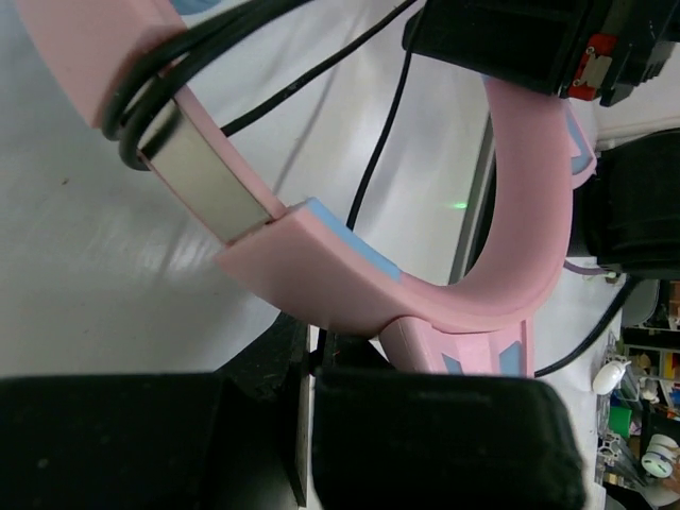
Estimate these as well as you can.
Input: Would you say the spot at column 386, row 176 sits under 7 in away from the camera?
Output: nope
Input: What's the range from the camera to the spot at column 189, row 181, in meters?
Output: 0.072 m
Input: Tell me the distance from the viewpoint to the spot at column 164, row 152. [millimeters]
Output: 71 mm
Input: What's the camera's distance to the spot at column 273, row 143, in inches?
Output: 7.0 in
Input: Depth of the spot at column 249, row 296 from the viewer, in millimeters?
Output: 167 mm
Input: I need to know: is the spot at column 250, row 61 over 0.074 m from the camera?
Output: yep
